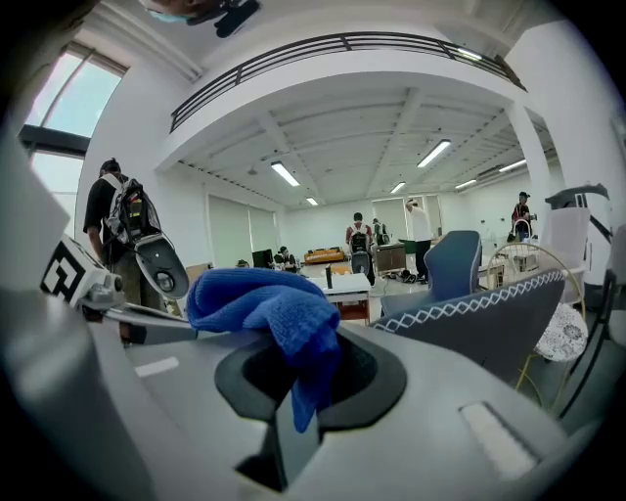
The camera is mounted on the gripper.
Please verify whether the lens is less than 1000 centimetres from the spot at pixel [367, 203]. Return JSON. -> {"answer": true}
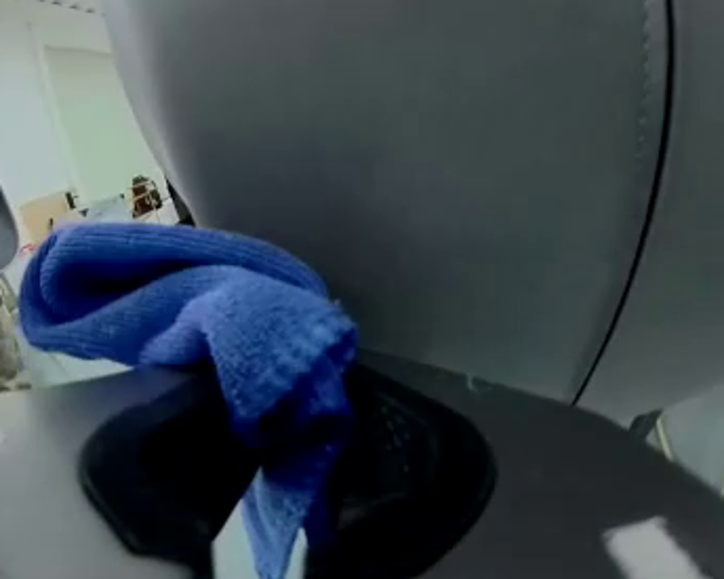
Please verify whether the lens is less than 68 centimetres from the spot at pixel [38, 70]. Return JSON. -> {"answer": false}
